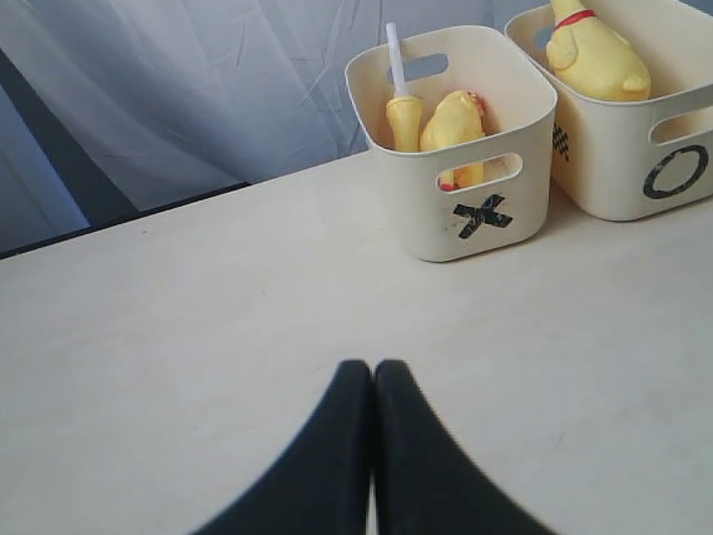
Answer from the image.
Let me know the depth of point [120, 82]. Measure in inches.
36
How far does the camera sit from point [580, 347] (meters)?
0.52
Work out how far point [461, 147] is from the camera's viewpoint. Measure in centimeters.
52
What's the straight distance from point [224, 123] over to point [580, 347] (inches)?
25
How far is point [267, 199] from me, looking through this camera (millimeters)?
783
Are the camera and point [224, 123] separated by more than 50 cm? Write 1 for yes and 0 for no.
1
